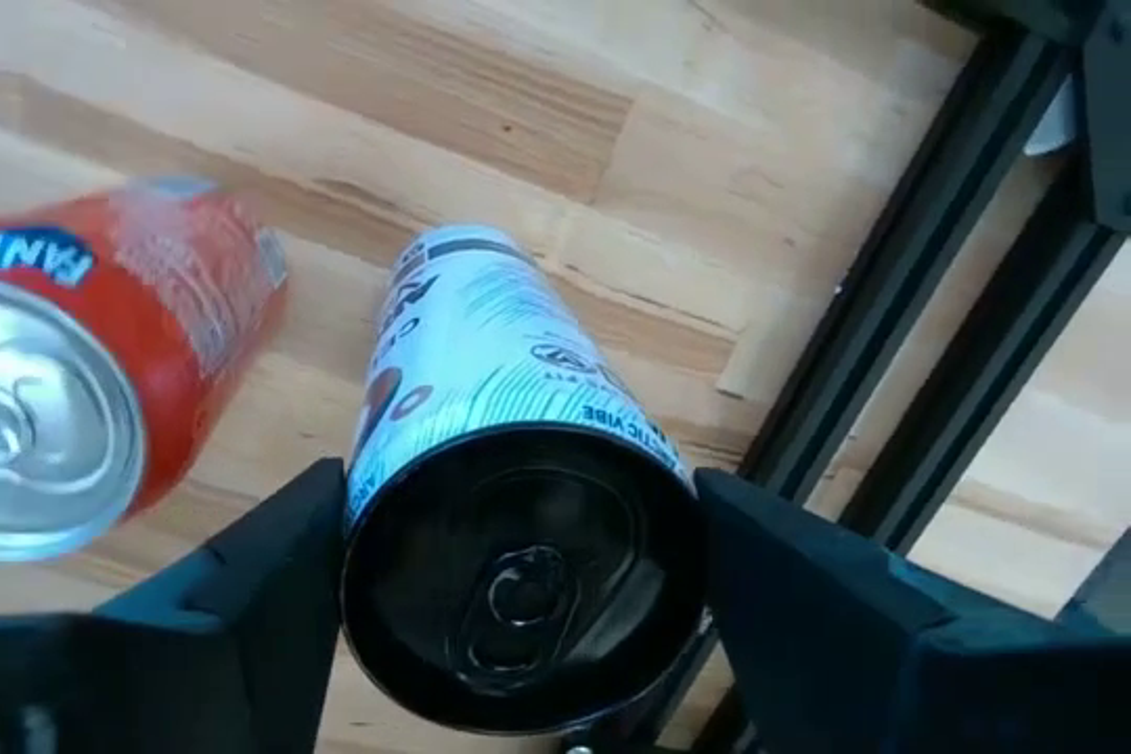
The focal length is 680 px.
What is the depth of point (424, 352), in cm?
12.1
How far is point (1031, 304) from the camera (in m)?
0.24
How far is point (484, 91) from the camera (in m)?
0.22
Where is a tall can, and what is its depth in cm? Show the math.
Position in the image: (34, 355)
Edge pixels: (17, 216), (94, 534)
Apparent span = sqrt((94 - 17)**2 + (534 - 216)**2) = 327 px
Actual span ~ 6.0 cm
Distance from the camera = focal length * actual span / apparent span = 680 * 6.0 / 327 = 12.5 cm
